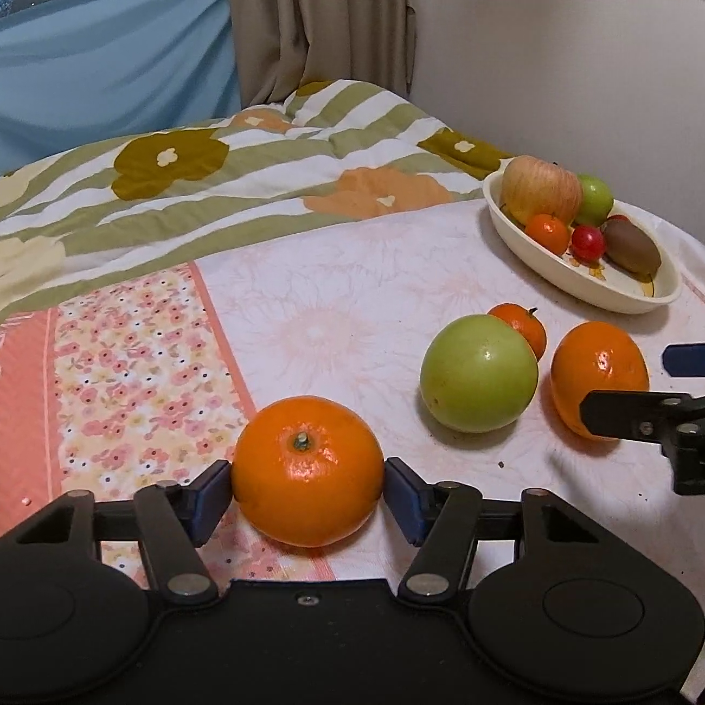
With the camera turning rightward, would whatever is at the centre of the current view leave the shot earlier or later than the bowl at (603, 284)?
earlier
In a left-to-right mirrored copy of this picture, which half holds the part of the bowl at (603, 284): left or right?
left
